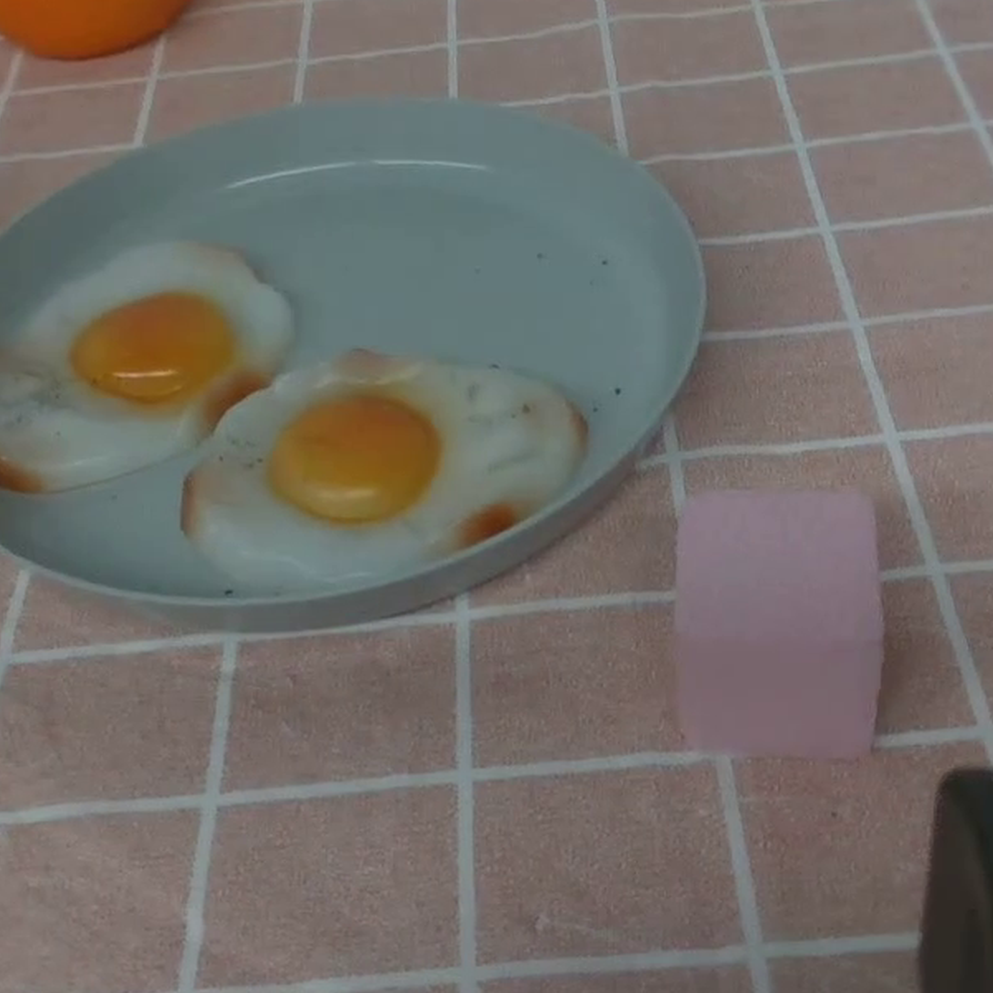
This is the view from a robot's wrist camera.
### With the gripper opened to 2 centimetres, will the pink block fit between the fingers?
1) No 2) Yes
1

